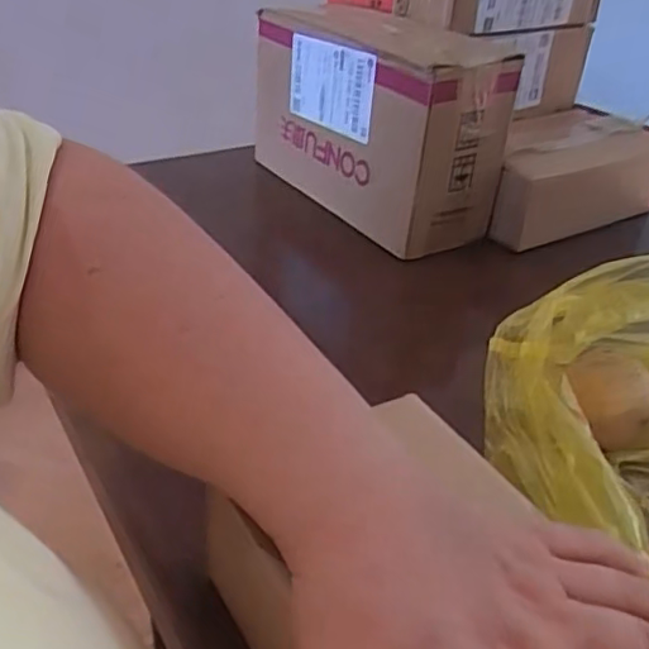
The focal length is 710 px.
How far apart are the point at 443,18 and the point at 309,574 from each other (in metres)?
0.621

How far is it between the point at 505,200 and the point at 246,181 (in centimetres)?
33.8

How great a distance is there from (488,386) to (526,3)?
1.628 ft

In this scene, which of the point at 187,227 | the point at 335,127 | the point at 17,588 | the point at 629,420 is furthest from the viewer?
the point at 335,127

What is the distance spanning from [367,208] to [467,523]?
453 mm

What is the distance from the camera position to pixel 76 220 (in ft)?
0.912

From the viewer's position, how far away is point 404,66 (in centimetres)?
58.9

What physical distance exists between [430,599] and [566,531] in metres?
0.080

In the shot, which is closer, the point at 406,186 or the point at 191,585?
the point at 191,585

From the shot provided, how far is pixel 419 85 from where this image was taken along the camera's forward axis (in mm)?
588

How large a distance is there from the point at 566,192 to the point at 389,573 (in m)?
0.544

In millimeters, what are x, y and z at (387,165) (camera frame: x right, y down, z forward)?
(55, -140, 631)

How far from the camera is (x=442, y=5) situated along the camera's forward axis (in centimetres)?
70.8

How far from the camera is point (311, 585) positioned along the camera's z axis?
22.6 cm

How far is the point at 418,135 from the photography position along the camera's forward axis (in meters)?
0.585

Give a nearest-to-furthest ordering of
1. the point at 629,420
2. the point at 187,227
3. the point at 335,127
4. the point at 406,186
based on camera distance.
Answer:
the point at 187,227, the point at 629,420, the point at 406,186, the point at 335,127

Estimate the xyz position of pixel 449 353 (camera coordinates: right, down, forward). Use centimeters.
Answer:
(11.3, 2.6, 65.2)

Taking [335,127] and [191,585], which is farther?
[335,127]

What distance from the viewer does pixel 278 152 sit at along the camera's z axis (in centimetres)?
78.8

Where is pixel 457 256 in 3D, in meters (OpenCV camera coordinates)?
(0.121, -0.062, 0.657)

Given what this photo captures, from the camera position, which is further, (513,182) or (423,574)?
(513,182)

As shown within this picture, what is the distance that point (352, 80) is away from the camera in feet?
2.136

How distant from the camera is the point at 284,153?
779 millimetres
